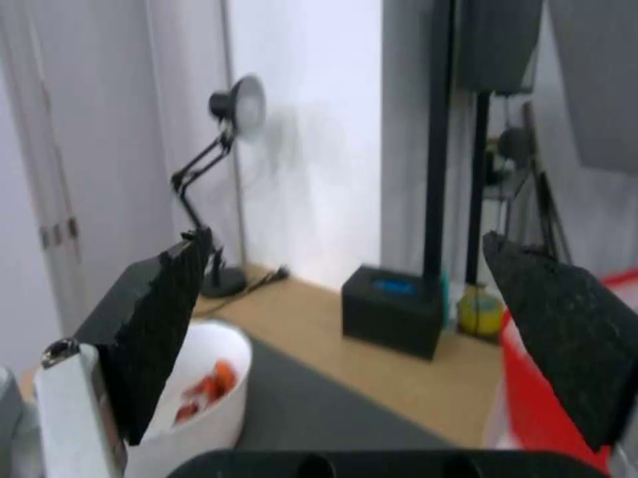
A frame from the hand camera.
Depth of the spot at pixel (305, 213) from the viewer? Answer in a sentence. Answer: The distance from the camera to the spot at pixel (305, 213) comes out to 96.9 cm.
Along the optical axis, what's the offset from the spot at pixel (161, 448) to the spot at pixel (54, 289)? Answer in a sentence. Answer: Seen from the camera, the spot at pixel (54, 289) lies further off than the spot at pixel (161, 448) by about 49.7 cm.
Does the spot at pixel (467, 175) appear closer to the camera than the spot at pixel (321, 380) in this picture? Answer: no
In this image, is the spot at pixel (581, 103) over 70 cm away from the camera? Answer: yes
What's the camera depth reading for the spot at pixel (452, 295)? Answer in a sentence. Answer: Measured from the camera, the spot at pixel (452, 295) is 118.0 cm away.
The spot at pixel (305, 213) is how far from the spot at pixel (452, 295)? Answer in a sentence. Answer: Taking depth into account, the spot at pixel (452, 295) and the spot at pixel (305, 213) are 60.1 cm apart.
